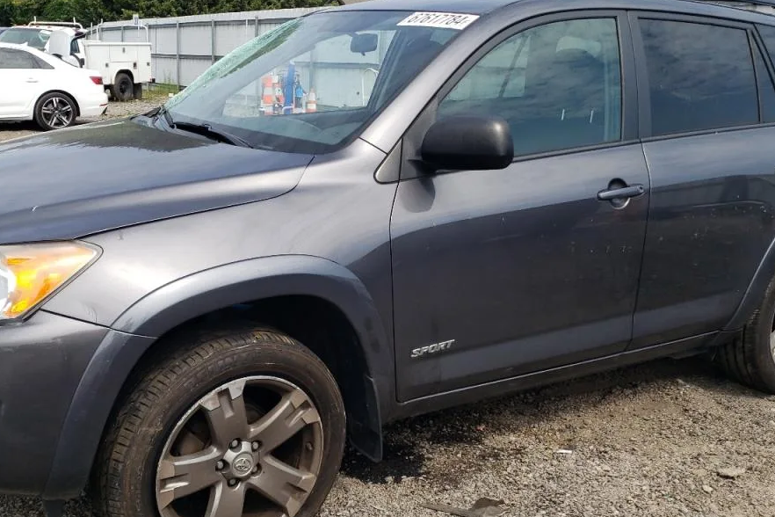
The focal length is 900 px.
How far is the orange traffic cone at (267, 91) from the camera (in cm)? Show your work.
Edges: (270, 72), (268, 115)
Actual size ~ 16.1 cm
Apparent size = sqrt((270 - 268)**2 + (115 - 72)**2) = 43 px
Depth = focal length * actual size / apparent size = 900 * 16.1 / 43 = 337.0 cm
